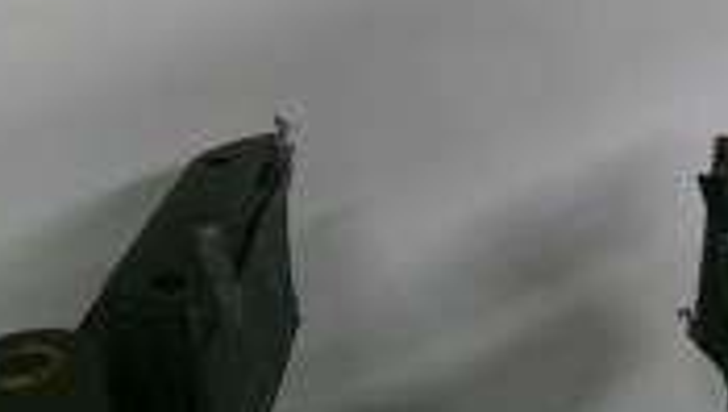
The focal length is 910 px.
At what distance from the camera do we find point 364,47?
12.5 cm

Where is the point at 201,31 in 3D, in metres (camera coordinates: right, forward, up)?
(-0.022, 0.123, 0.024)

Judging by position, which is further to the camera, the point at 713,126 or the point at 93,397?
the point at 713,126

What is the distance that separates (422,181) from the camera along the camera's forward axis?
12.0cm

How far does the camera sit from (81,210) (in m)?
0.10

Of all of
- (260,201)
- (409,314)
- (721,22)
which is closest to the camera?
(260,201)

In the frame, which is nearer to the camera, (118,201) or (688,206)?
(118,201)

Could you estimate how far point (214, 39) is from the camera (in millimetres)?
123

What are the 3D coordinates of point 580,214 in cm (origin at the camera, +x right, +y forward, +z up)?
(3.0, 12.2, -0.1)

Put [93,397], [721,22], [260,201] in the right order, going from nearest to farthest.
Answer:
1. [93,397]
2. [260,201]
3. [721,22]

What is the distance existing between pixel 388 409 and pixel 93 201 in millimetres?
42

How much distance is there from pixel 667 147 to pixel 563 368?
0.120ft

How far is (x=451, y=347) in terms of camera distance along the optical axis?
11.3cm

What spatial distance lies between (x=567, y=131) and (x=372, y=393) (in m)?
0.05

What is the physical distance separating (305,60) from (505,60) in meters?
0.03

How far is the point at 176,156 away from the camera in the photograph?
0.369 feet

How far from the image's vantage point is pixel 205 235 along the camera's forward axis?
0.254ft

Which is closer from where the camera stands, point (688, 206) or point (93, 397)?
point (93, 397)

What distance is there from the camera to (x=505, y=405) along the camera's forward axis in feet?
0.37

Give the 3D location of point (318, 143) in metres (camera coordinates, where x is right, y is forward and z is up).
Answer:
(-0.006, 0.120, 0.008)

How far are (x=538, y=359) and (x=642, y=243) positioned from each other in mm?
23

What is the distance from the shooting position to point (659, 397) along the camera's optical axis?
114 millimetres
